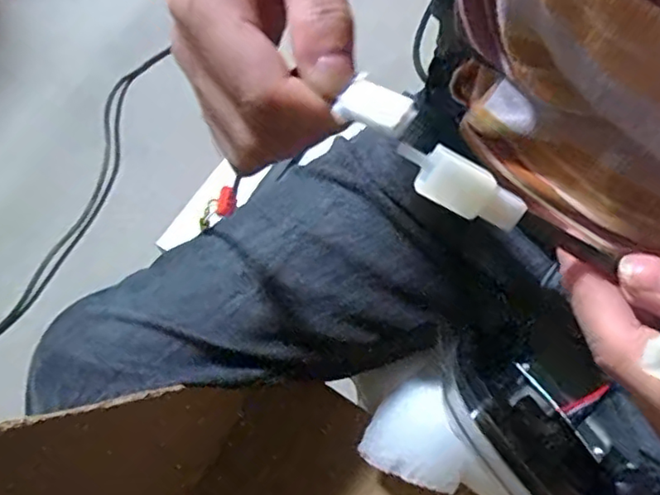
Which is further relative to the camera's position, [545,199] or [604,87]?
[545,199]

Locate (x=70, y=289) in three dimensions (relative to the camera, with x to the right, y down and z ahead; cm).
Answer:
(-38.5, 6.2, 88.9)

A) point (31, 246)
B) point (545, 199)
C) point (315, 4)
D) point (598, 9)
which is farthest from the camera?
point (31, 246)

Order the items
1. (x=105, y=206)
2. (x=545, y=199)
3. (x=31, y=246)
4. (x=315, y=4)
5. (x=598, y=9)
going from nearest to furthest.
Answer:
(x=315, y=4), (x=598, y=9), (x=545, y=199), (x=105, y=206), (x=31, y=246)

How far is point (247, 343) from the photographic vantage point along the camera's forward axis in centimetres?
40.0

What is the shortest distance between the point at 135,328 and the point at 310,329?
118mm

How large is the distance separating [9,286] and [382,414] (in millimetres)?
1069

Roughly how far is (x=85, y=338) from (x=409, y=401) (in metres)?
0.233

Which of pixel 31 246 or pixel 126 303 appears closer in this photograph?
pixel 126 303

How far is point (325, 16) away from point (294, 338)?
27.3 centimetres

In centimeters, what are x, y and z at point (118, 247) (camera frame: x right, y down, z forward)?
(-33.1, 0.1, 93.8)

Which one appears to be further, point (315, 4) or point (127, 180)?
point (127, 180)

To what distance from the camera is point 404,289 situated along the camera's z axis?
40.3 cm

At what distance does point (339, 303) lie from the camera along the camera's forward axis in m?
0.405

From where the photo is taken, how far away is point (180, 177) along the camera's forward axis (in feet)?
3.289

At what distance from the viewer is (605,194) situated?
30.6 cm

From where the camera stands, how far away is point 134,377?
392mm

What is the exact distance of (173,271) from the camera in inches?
16.84

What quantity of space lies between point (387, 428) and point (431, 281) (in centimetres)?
12.3

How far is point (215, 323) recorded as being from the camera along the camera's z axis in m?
0.399

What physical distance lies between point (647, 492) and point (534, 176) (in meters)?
0.203

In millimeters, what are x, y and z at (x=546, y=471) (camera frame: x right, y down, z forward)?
(107, 110, 295)

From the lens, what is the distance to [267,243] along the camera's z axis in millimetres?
410
